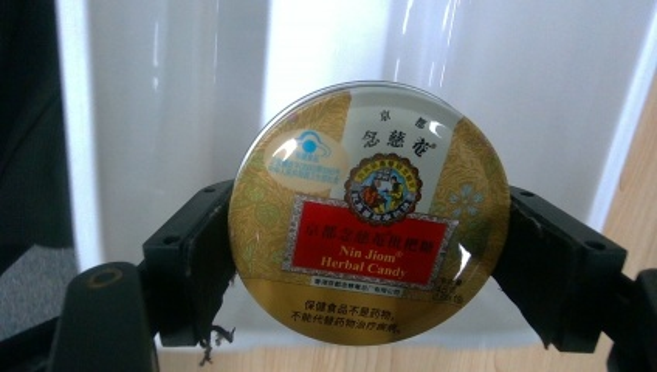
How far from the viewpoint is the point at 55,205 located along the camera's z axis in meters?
0.253

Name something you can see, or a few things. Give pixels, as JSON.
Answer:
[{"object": "round gold candy tin", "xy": [369, 213]}]

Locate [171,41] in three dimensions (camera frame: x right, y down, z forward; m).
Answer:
(-0.095, -0.088, 0.204)

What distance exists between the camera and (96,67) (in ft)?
0.661

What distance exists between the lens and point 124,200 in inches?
8.86

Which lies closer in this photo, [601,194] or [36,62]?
[36,62]

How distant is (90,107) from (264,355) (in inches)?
8.63

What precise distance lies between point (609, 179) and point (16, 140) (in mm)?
442

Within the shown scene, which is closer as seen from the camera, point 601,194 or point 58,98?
point 58,98

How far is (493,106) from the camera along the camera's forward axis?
0.243 metres

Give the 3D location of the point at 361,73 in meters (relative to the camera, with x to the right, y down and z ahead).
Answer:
(0.023, -0.075, 0.224)

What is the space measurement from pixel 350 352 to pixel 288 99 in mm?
212

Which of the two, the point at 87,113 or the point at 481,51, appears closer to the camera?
the point at 87,113

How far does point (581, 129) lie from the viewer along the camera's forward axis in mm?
257

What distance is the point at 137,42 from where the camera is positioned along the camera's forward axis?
20.1cm

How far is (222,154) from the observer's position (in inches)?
8.91

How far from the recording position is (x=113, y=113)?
21.0 cm

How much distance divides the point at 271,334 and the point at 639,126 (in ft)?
1.093
